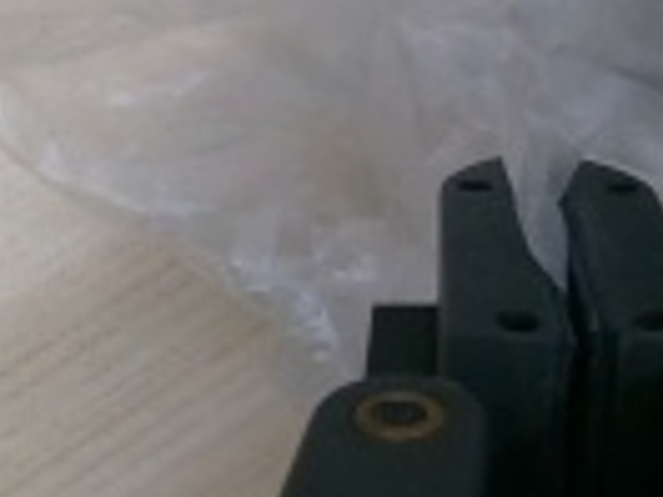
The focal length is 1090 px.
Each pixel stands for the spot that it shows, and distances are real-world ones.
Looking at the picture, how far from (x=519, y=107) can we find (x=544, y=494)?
0.158 feet

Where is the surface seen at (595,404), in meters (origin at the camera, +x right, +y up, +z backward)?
(0.020, -0.012, -0.082)

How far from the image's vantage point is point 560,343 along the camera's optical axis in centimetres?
8.1

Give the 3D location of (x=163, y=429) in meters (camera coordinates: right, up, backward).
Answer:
(-0.019, -0.021, -0.127)

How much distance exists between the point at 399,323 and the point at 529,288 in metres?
0.012

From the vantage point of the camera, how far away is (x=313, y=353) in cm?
11.7

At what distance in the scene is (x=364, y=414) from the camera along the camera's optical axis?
0.251ft

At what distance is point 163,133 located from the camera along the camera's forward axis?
0.116 metres

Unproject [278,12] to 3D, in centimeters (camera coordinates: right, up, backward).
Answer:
(-0.5, 2.6, -12.0)

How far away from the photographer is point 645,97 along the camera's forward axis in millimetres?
124

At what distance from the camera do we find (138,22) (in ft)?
0.386

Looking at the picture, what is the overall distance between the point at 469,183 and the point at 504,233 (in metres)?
0.012

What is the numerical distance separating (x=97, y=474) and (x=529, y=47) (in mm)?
68

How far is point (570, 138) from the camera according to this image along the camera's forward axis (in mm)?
116

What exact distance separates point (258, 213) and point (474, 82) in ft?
0.089

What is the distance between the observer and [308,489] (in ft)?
0.224

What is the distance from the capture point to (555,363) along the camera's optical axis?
0.081 m
